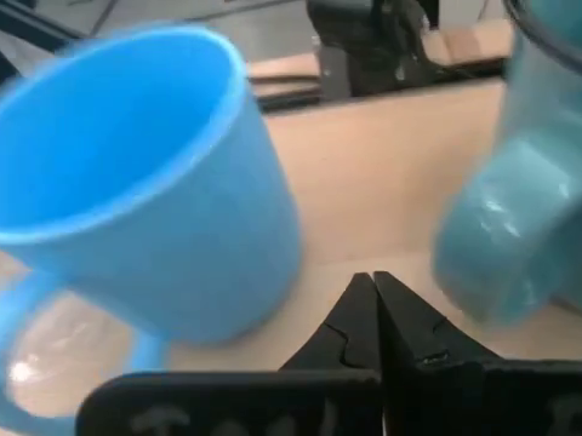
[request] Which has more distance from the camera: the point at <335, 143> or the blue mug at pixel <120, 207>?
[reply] The point at <335, 143>, it's more distant.
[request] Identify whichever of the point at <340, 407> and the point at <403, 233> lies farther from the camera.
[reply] The point at <403, 233> is more distant.
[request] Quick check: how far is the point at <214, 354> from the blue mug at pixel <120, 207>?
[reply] I get 0.086 m.
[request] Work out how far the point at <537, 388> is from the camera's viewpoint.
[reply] Roughly 0.033 m from the viewpoint.
